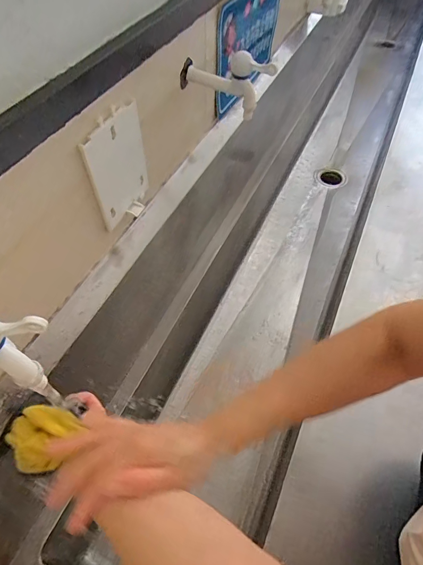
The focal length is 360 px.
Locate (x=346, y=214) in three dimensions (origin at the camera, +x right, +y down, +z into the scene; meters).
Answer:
(0.458, -0.229, 1.219)

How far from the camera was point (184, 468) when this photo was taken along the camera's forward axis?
1.079ft

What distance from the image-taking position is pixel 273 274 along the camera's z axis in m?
1.084

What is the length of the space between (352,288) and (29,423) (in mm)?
682

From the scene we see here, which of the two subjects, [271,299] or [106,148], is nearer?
[106,148]

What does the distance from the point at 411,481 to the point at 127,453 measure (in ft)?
1.677

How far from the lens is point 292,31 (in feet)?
3.203

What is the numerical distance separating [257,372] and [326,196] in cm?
67.5

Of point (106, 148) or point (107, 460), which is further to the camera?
point (106, 148)

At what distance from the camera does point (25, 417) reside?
0.369m

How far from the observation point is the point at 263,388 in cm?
37.8

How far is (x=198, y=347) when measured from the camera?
3.074 feet

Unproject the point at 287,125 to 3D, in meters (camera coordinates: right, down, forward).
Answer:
(0.240, -0.496, 1.140)

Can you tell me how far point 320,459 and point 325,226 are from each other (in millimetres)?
768

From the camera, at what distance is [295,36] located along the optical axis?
3.293 feet

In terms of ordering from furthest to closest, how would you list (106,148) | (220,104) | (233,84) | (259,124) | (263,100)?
(259,124) > (263,100) > (220,104) > (233,84) > (106,148)

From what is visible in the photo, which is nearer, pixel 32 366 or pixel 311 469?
pixel 32 366

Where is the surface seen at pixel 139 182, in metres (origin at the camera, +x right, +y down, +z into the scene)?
(-0.110, -0.152, 0.550)

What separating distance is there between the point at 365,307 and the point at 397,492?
354 mm

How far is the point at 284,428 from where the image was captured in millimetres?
377

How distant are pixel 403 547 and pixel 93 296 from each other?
0.502 metres

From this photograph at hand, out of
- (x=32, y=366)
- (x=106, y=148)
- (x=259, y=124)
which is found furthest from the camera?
(x=259, y=124)

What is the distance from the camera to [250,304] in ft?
3.373
